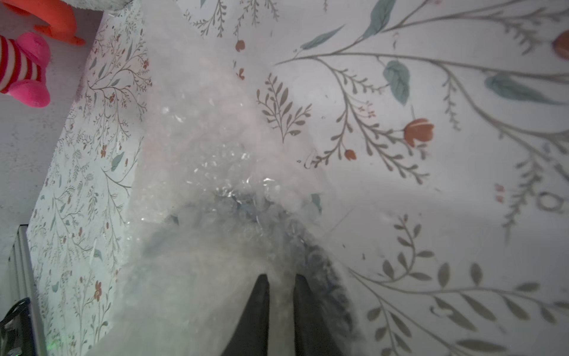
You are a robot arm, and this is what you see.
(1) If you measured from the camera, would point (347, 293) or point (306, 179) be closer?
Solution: point (347, 293)
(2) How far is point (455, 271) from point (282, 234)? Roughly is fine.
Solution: about 8 centimetres
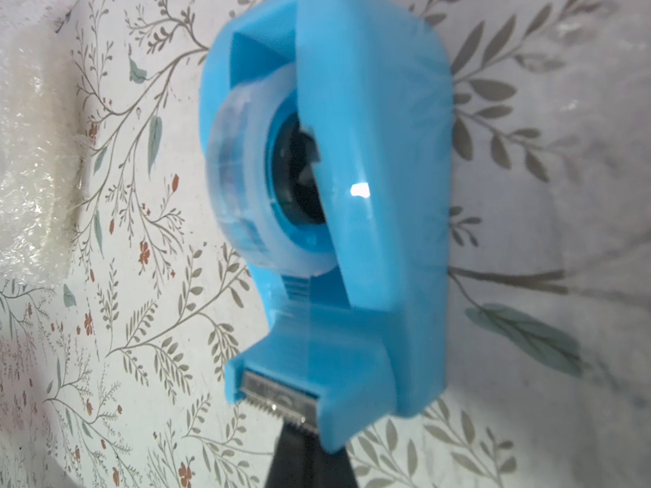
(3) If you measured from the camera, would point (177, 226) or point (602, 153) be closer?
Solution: point (602, 153)
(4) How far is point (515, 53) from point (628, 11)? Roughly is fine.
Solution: about 2 centimetres
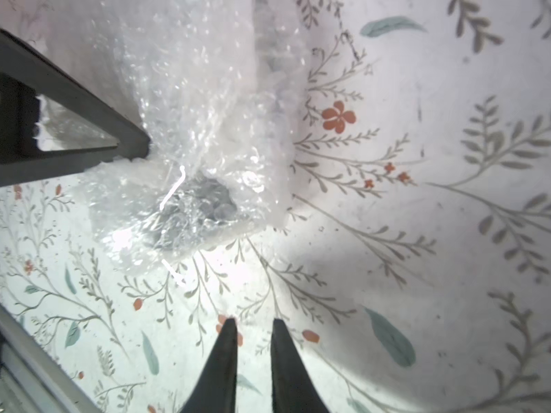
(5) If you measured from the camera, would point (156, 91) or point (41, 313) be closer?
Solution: point (156, 91)
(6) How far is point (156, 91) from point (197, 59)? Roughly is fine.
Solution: about 3 centimetres
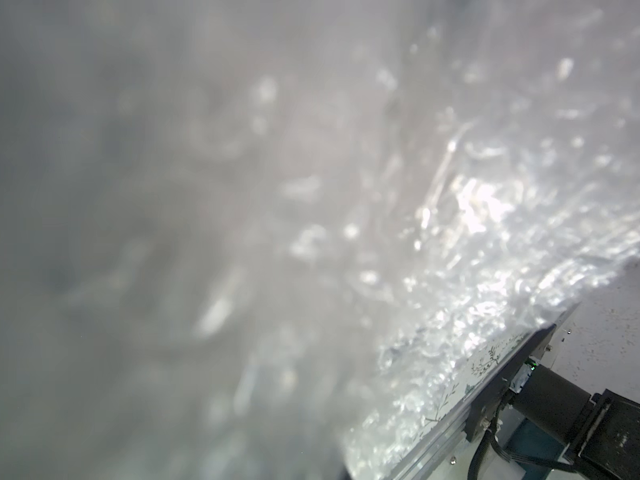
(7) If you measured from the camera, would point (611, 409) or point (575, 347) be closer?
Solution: point (611, 409)
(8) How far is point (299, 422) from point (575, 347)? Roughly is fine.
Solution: about 72 centimetres
